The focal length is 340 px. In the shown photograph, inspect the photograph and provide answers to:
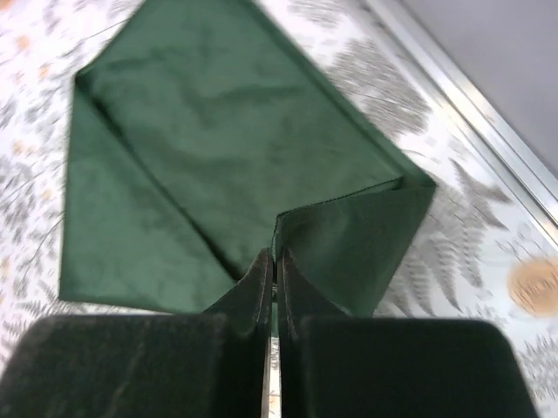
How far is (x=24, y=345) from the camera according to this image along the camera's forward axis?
0.109ft

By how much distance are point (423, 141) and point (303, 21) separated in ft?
0.463

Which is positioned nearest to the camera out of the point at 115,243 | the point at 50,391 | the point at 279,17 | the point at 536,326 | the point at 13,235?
the point at 50,391

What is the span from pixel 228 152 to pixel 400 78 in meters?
0.152

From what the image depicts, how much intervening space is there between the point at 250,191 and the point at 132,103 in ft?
0.494

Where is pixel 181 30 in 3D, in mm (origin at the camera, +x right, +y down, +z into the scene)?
(-91, -170, 315)

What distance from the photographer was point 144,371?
1.23 inches

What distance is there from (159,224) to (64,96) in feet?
0.591

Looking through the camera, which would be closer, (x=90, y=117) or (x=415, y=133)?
(x=415, y=133)

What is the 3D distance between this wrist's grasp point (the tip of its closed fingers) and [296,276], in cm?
4.2

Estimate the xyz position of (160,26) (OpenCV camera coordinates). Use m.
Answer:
(-0.112, -0.177, 0.322)

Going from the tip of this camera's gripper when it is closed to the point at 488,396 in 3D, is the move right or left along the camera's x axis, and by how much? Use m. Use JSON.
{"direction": "right", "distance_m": 0.020}

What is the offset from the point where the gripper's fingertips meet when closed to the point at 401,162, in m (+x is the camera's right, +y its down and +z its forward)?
(0.094, -0.057, 0.110)

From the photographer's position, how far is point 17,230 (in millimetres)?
374

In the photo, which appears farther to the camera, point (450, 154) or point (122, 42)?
point (122, 42)

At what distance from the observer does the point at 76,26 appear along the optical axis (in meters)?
0.353

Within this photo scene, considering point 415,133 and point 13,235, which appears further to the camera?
point 13,235

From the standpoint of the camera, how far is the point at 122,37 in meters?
0.335

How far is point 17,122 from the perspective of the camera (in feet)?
1.233

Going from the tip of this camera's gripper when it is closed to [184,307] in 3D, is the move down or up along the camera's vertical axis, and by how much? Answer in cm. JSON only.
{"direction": "down", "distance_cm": 6.7}

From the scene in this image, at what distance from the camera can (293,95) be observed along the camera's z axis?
28.3 centimetres

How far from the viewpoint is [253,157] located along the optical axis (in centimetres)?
29.3

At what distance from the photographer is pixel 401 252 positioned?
0.255 meters

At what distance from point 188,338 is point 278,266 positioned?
8.9 centimetres

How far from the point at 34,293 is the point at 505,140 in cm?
46.6

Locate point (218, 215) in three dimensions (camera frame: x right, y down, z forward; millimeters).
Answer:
(-54, 2, 302)

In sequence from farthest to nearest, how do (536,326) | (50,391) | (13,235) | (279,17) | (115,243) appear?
1. (13,235)
2. (115,243)
3. (279,17)
4. (536,326)
5. (50,391)
